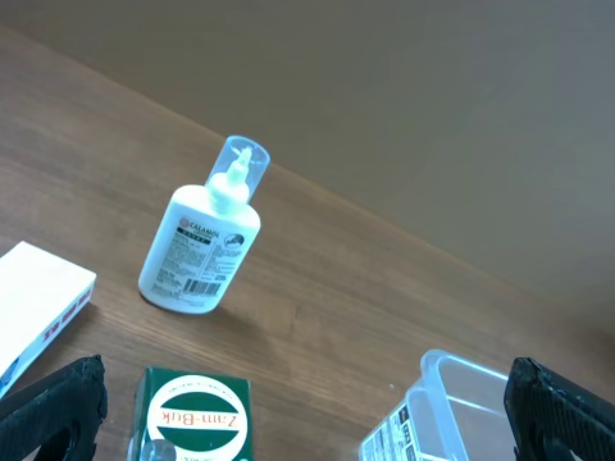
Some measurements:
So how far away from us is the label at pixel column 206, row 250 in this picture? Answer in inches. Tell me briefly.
Close to 11.1 inches.

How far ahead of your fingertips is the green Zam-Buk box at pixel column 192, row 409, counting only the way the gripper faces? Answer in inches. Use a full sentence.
The green Zam-Buk box at pixel column 192, row 409 is 3.7 inches ahead.

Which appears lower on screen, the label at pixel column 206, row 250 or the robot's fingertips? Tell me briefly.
In the image, the robot's fingertips appear lower than the label at pixel column 206, row 250.

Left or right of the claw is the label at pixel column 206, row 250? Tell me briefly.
left

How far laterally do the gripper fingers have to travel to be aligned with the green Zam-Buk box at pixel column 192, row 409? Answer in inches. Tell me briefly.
Probably 2.6 inches left.

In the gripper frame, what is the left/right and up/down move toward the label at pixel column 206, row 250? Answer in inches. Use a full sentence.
It's 2.7 inches left and 2.5 inches down in the gripper's frame.

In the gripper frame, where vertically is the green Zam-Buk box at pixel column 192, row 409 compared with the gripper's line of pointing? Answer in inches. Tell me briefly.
Target offset 4.7 inches down.

